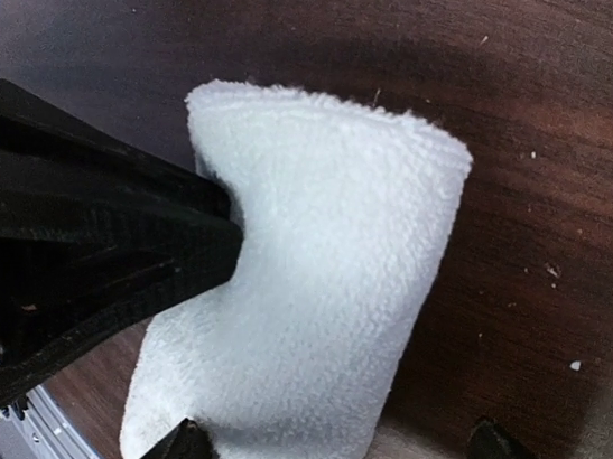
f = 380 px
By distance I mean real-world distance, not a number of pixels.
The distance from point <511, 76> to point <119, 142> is 10.0 centimetres.
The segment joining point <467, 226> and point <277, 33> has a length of 8.6 centimetres.
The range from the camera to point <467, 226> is 9.3 centimetres.
